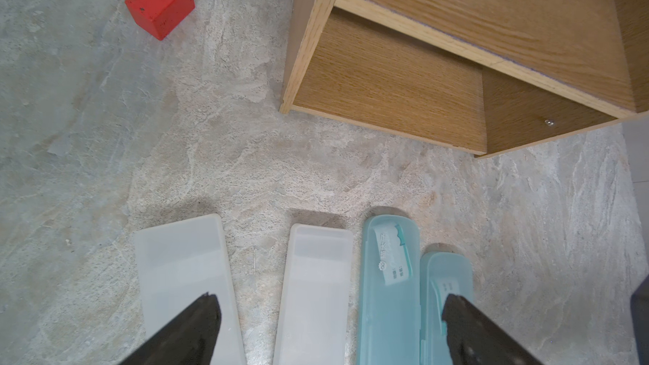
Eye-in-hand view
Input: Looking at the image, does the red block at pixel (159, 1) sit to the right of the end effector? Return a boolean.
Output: false
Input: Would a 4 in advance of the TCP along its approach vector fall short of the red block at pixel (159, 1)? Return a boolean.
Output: true
